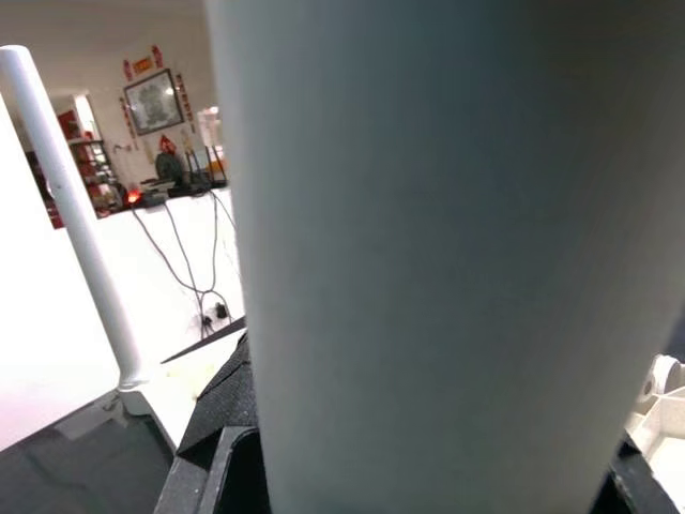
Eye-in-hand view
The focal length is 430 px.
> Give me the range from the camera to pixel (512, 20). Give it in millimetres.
Looking through the camera, pixel (512, 20) is about 38 mm away.
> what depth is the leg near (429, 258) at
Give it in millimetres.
From the lens, the leg near (429, 258) is about 45 mm away.
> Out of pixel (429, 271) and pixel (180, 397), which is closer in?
Comparing how far pixel (429, 271) and pixel (180, 397) are from the camera, the nearer is pixel (429, 271).
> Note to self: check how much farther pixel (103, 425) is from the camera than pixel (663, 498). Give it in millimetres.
Relative to the camera, pixel (103, 425) is deeper than pixel (663, 498) by 398 mm.
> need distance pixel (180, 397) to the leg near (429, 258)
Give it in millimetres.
From pixel (180, 397) to the leg near (429, 258) it is 477 mm.
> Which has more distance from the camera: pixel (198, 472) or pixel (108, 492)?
Of pixel (108, 492) and pixel (198, 472), the one with the larger depth is pixel (108, 492).
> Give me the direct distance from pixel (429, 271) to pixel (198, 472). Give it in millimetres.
Pixel (198, 472) lies at a distance from pixel (429, 271) of about 48 mm.
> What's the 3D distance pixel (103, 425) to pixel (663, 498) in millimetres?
Pixel (103, 425) and pixel (663, 498) are 523 mm apart.
